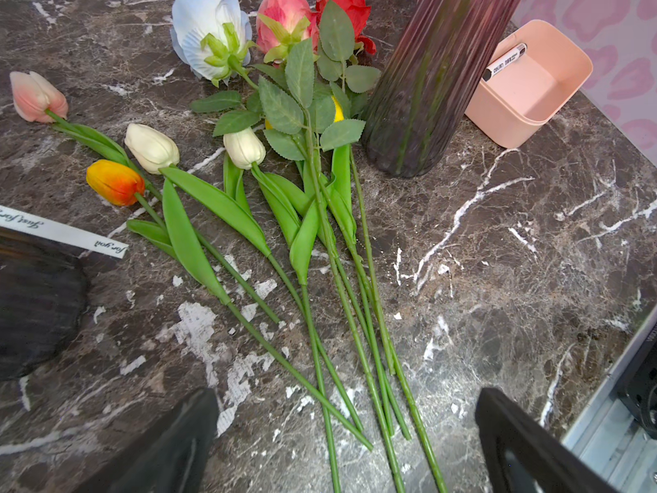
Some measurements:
Q1. Tell me whether the orange tulip near x=112, y=178 or the red rose near x=359, y=19 is closer to the end effector's fingertips.
A1. the orange tulip

Q2. how far ahead of the gripper tips is the slim leaf near x=224, y=100 along its axis
A2. 25.9 cm

Q3. how to center the jaws on the slim leaf near x=224, y=100? left or right, up or down, how much
A3. 12.6 cm to the left and 8.5 cm up

